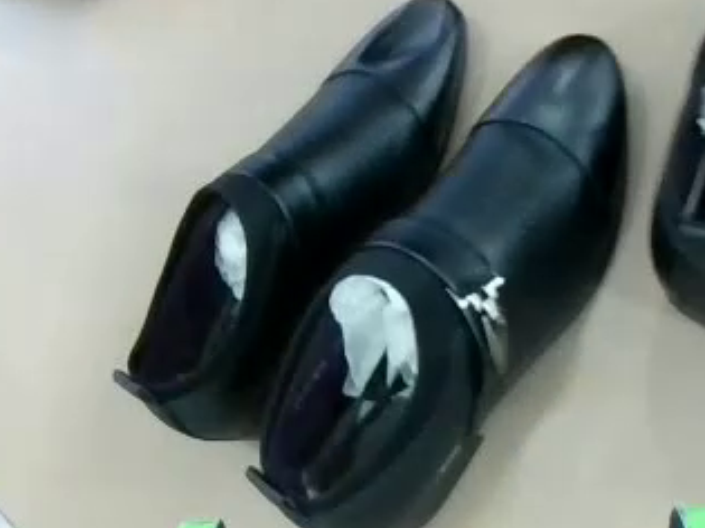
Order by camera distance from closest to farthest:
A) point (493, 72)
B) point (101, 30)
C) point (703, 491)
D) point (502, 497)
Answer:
point (703, 491)
point (502, 497)
point (493, 72)
point (101, 30)

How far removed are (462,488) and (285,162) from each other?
0.185 m

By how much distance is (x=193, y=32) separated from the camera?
58.5 centimetres

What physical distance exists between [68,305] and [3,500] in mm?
154

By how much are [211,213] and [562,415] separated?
200 millimetres

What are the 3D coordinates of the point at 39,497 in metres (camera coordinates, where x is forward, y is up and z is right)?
(0.533, -0.162, -0.225)

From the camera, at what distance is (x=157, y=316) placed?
0.405m

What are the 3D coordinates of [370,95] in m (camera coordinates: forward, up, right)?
(0.427, 0.090, 0.009)

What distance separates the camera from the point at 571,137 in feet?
1.208

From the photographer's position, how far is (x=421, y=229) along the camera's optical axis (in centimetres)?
34.9

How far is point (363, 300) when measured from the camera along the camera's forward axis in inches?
13.13

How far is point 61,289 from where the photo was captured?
1.896 feet

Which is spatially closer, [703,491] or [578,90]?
[703,491]

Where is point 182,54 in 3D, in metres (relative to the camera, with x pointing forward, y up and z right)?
(0.583, 0.155, -0.127)

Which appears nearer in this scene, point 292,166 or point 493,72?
point 292,166

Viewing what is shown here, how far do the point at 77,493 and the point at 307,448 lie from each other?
0.855 feet

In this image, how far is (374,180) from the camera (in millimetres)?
423

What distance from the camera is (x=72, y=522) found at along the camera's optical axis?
51.1 centimetres

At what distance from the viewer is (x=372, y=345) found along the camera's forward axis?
332mm

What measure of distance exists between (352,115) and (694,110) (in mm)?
178

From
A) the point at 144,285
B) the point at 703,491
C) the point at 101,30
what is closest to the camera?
the point at 703,491

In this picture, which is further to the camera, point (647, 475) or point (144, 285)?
point (144, 285)

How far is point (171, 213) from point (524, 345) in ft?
0.924
